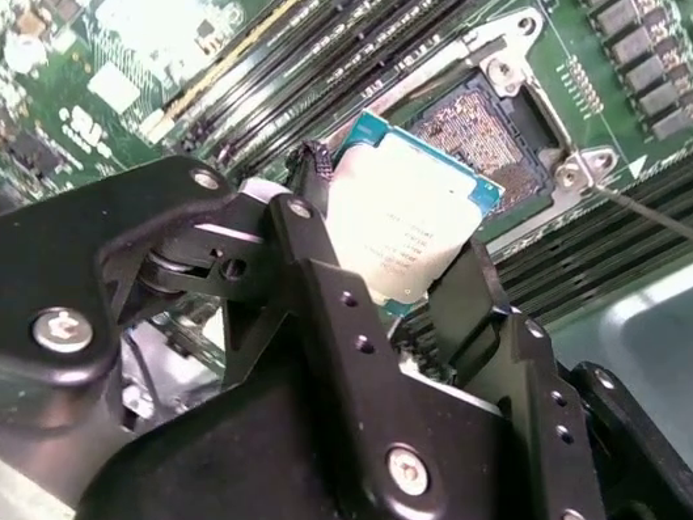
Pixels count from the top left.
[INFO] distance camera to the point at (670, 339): 193 mm
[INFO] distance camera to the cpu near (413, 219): 148 mm
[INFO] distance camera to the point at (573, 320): 220 mm
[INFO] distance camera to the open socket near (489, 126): 172 mm
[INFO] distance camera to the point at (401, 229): 150 mm
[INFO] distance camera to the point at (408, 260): 156 mm
